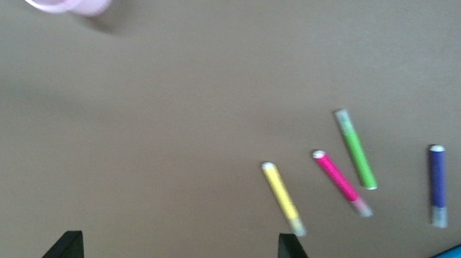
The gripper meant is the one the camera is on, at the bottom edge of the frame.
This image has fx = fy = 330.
Input: What vertical correction in the tool frame aligns the tool tip with the green marker at (x=352, y=140)?
Output: up by 1.7 centimeters
Input: Work out how far the gripper fingertips are from the yellow marker at (x=269, y=167).
Output: 34.4 centimeters
Input: What's the remaining forward stroke to the green marker at (x=352, y=140)?
Output: 31.0 centimeters
Input: What's the spacing between the jaw tips and the pink marker at (x=320, y=156)?
Output: 36.9 centimeters
